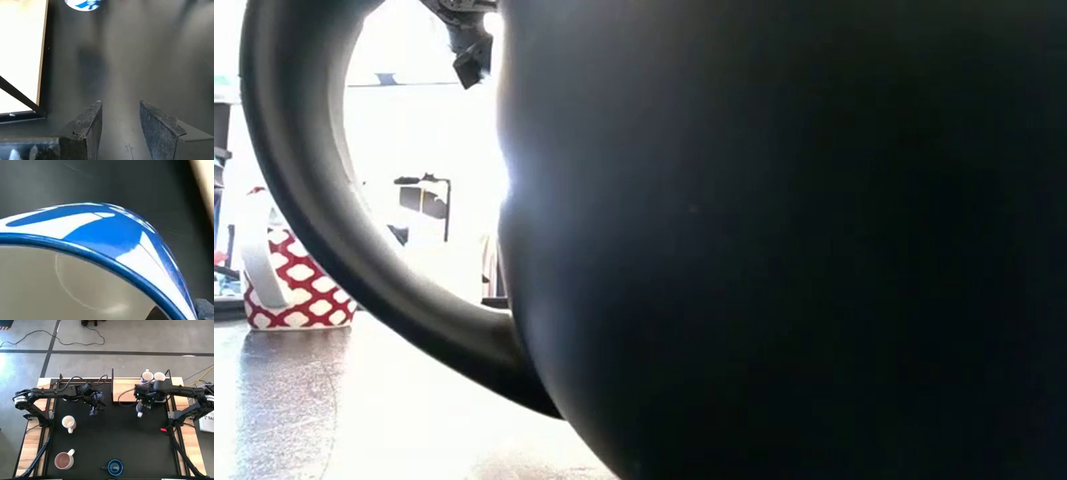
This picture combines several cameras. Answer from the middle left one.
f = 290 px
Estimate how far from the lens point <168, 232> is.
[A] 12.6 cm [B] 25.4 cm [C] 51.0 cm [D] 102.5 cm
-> B
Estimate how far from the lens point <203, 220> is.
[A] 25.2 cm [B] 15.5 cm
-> A
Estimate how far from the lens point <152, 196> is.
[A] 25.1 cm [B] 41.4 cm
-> A
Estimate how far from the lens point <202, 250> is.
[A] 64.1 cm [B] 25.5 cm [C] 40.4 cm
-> B
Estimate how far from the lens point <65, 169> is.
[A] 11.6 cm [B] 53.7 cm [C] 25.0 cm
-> C
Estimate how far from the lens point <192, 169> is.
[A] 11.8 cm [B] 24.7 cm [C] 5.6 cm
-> B
